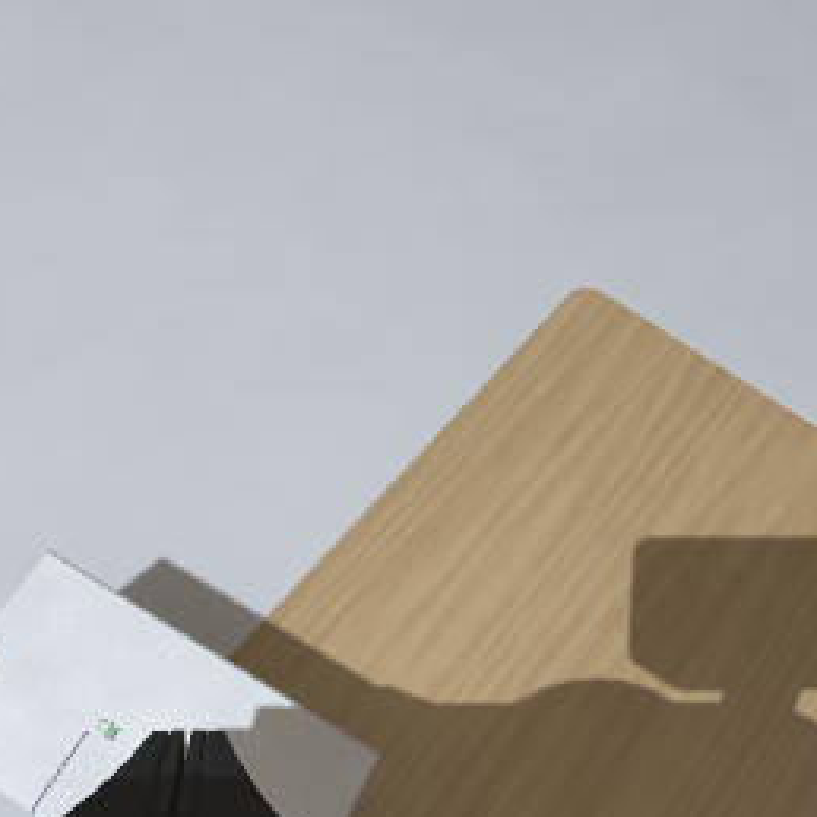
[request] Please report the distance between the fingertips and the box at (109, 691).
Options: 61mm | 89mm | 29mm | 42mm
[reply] 42mm
